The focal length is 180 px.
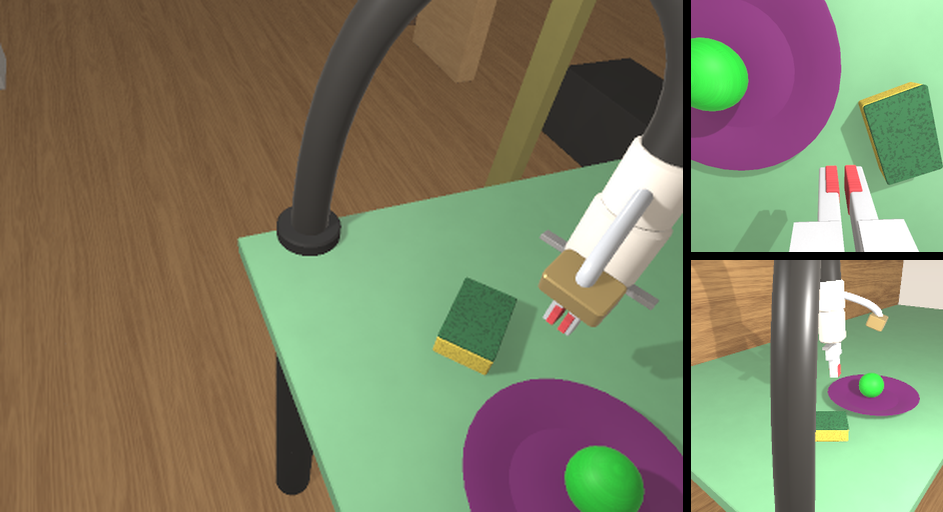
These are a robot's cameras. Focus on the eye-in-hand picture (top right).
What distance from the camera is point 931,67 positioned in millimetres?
204

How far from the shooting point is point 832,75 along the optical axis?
0.631ft

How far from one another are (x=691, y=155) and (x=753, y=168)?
7.4 cm

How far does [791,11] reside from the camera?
0.183 meters

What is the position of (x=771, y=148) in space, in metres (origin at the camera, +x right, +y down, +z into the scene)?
(-0.055, 0.027, 0.227)

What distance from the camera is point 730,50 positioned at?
0.169m

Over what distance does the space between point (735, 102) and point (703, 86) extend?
32mm

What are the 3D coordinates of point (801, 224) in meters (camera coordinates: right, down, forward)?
(-0.007, 0.046, 0.086)

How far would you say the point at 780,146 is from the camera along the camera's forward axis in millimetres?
225

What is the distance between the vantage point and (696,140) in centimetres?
22.8

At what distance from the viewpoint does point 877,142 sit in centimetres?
19.8

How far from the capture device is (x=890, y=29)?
0.193 meters

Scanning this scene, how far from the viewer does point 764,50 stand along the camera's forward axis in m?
0.201

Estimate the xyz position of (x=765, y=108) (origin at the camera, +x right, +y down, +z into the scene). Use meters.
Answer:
(-0.062, -0.022, 0.222)

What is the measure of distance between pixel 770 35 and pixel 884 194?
0.839ft

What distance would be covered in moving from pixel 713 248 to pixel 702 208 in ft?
0.267
